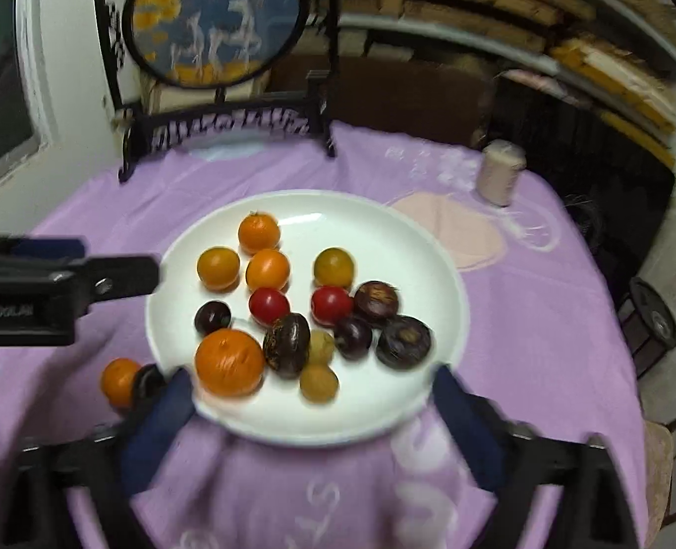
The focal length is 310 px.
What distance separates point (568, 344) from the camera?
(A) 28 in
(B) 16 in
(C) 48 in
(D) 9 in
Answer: D
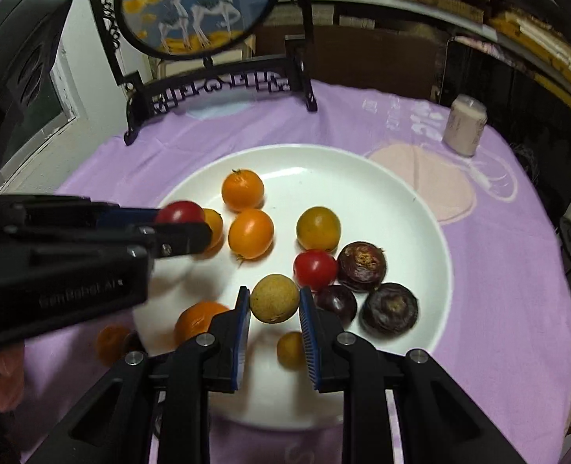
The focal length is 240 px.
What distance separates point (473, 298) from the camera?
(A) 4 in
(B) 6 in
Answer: B
